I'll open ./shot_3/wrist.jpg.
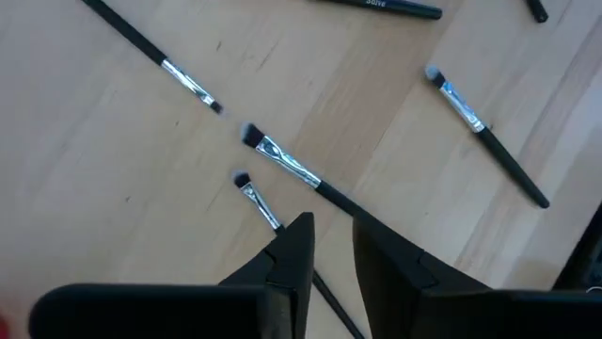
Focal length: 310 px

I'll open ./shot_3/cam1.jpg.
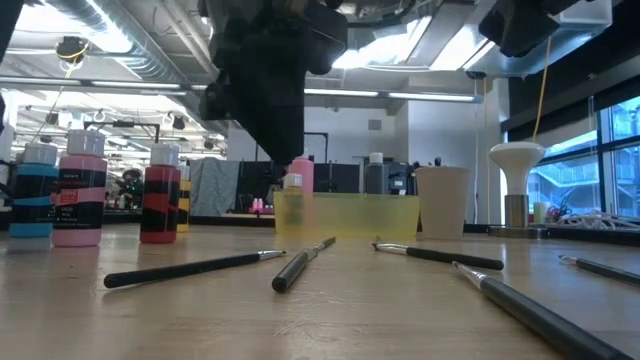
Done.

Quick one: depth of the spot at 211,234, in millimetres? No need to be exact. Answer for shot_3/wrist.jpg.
I'd estimate 170 millimeters.
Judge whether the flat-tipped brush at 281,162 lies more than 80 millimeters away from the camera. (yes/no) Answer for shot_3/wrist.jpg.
yes
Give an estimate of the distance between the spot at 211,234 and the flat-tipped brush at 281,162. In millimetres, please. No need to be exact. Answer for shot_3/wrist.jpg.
Around 56 millimeters, point to point.
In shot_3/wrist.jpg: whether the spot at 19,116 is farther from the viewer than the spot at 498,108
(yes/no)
no
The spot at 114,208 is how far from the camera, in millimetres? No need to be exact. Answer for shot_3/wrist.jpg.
About 157 millimeters from the camera.
